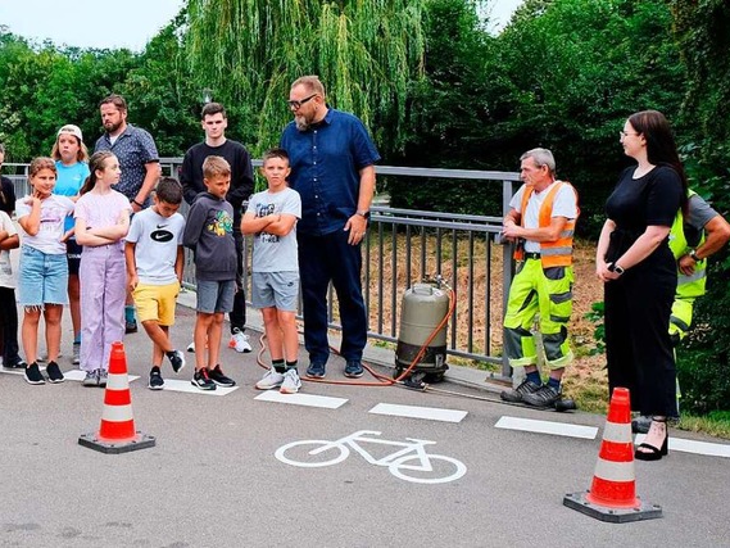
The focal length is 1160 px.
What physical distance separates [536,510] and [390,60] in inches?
774

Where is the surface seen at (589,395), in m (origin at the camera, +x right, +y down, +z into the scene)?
(2.09, 1.14, 10.85)

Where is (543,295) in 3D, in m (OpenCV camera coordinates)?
(1.18, 0.14, 7.69)

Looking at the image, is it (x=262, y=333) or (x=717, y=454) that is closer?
(x=717, y=454)

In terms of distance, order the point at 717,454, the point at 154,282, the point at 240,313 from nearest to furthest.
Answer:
the point at 717,454 < the point at 154,282 < the point at 240,313

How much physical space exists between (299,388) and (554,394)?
1788 millimetres

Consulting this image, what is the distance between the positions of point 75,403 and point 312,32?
1695 cm

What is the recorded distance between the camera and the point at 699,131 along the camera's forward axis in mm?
9667

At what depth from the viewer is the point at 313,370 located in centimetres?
869

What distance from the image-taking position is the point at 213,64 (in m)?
24.1

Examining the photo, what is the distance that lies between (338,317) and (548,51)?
1567cm

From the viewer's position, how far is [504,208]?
8381 millimetres

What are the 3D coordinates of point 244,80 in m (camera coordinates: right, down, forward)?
(-2.46, -3.95, 23.74)

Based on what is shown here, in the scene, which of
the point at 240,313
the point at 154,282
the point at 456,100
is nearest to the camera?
the point at 154,282

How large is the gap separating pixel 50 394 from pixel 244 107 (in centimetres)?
1660

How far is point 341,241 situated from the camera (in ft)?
28.1

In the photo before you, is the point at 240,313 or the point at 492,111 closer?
the point at 240,313

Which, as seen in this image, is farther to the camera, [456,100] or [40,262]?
[456,100]

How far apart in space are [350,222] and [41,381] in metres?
2.48

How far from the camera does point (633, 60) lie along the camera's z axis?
25.3 m

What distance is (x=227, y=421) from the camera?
7.28 m

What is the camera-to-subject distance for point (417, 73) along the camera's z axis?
84.4ft

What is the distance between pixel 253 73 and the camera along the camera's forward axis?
78.5ft
